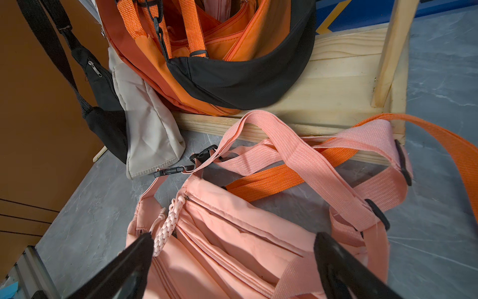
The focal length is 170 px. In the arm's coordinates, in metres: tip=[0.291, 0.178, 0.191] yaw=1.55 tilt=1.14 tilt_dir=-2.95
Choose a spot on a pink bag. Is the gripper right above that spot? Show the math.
Pink bag: pixel (232, 258)
Where the gripper would land: (278, 259)
Error right in the image: about -0.052 m
Error up in the image: about 0.001 m
Image right, in the arm's axes = (cos(yaw), sin(yaw)) = (cos(1.55), sin(1.55)) = (0.021, 1.000)
Image up, in the arm's axes = (-sin(yaw), cos(yaw)) = (-1.000, 0.021)
Move = error right * image right + error up * image up = -0.052 * (0.021, 1.000) + 0.001 * (-1.000, 0.021) = (-0.002, -0.052) m
Goal = tip + move = (0.291, 0.178) + (-0.002, -0.052) = (0.289, 0.126) m
Length of the move = sqrt((-0.002)^2 + (-0.052)^2) = 0.052 m
Lined up (within 0.02 m)? 0.052 >= 0.02, so no
